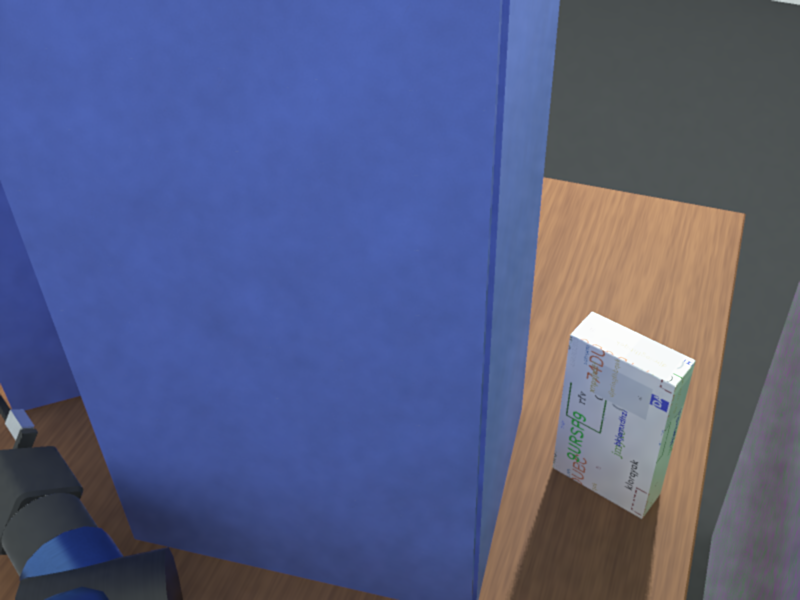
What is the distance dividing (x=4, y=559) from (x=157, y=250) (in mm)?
413

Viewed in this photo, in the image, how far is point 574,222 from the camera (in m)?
1.186

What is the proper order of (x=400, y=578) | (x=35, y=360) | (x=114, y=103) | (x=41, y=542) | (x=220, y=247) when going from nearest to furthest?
(x=114, y=103) < (x=220, y=247) < (x=41, y=542) < (x=400, y=578) < (x=35, y=360)

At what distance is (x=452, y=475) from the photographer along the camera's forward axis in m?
0.676

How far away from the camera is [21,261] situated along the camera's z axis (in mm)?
862

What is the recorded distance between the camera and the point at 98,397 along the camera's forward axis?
72.7 centimetres

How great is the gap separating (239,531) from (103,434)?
0.141 meters

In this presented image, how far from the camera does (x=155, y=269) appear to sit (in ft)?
2.011

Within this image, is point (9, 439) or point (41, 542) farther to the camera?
point (9, 439)

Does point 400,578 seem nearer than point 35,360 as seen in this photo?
Yes

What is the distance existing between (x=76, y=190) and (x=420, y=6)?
0.853 feet

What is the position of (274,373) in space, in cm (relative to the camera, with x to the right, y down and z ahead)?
(-8.6, 5.0, 65.2)

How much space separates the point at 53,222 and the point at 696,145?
2180mm

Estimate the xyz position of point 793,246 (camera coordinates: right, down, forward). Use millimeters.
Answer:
(906, -123, 2197)

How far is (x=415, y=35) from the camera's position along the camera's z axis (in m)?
0.454

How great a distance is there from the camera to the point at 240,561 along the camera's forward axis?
2.750 ft

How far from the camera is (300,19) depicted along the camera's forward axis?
46.5cm
